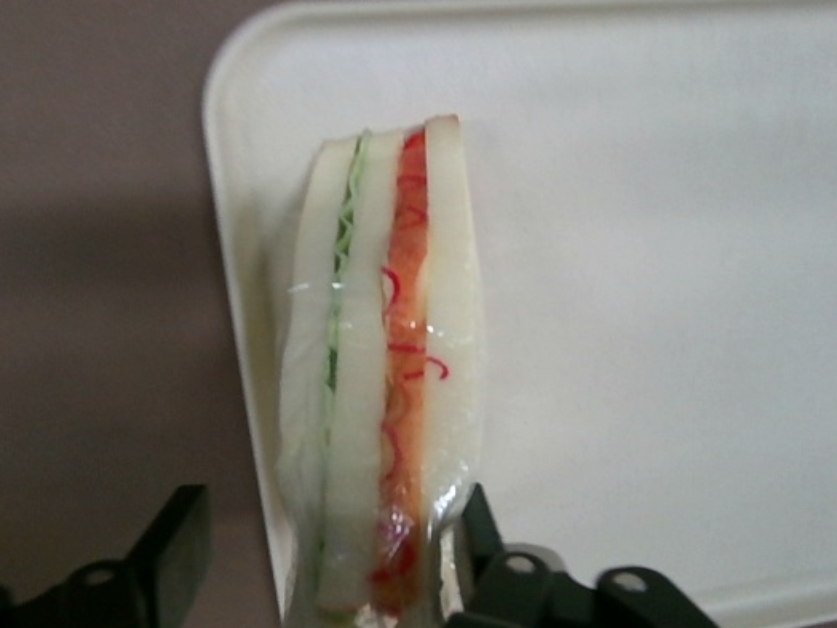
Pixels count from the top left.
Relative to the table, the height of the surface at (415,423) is 9.1 centimeters.
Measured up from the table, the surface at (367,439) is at 9.1 centimeters.
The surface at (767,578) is 0.0 centimeters above the table.
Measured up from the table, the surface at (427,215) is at 6.4 centimeters.
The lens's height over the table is 21.3 centimeters.
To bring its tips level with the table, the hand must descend 6.8 centimeters.
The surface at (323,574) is 9.9 centimeters above the table.
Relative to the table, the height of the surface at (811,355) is 0.0 centimeters.
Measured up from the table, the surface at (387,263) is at 7.1 centimeters.
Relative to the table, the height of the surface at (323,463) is 9.1 centimeters.
